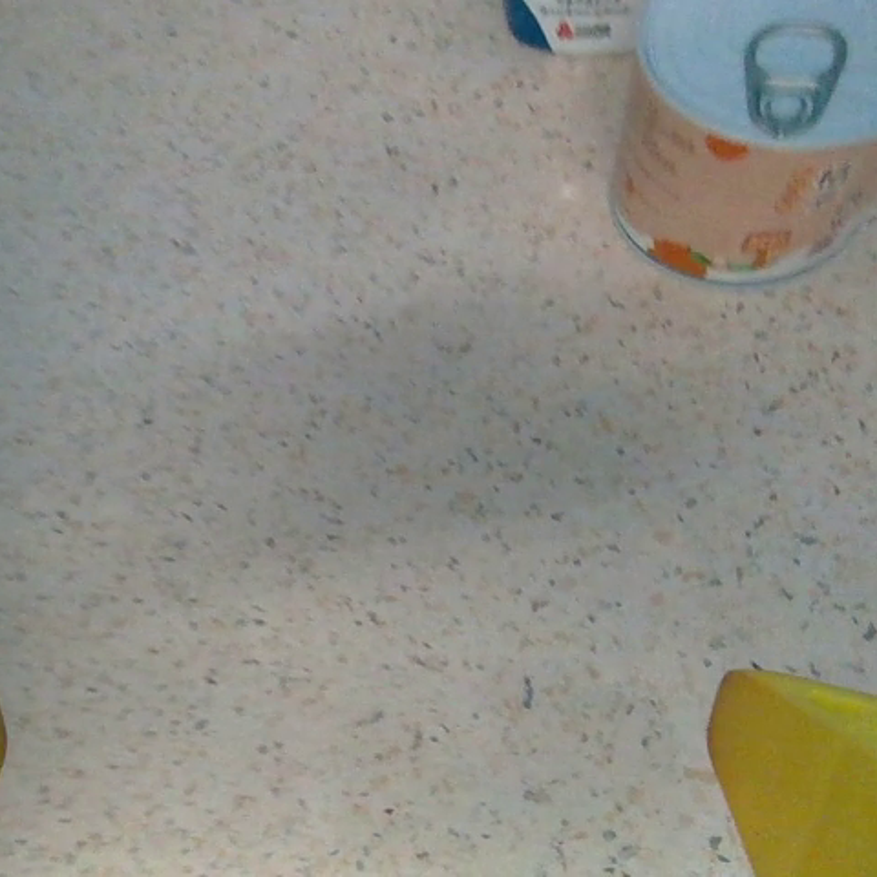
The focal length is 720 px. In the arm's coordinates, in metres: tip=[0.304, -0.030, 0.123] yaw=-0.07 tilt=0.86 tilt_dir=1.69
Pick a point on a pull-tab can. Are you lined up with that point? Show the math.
Pull-tab can: pixel (751, 147)
Going straight down, the gripper lands at: (442, 721)
Offset right in the image ≈ 0.086 m
Offset up in the image ≈ 0.125 m
Image right, in the arm's axes = (cos(yaw), sin(yaw)) = (cos(-0.07), sin(-0.07)) = (0.998, -0.070)
Image up, in the arm's axes = (-sin(yaw), cos(yaw)) = (0.070, 0.998)
Move = offset right × image right + offset up × image up = 0.086 × (0.998, -0.070) + 0.125 × (0.070, 0.998) = (0.095, 0.119) m
Goal = tip + move = (0.304, -0.030) + (0.095, 0.119) = (0.399, 0.089) m
Distance to move = √(0.095² + 0.119²) = 0.152 m
Lined up (within 0.02 m)? 0.152 ≥ 0.02, so no
